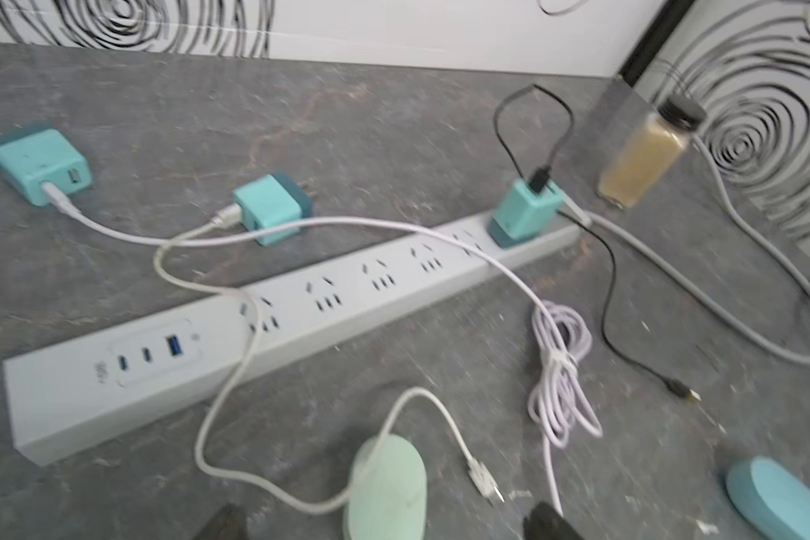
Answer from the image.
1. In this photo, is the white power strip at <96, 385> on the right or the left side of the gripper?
left
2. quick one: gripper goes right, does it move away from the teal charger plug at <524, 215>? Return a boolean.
false
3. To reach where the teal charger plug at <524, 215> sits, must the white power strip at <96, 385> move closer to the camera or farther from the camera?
farther
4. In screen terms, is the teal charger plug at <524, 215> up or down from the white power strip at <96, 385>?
up
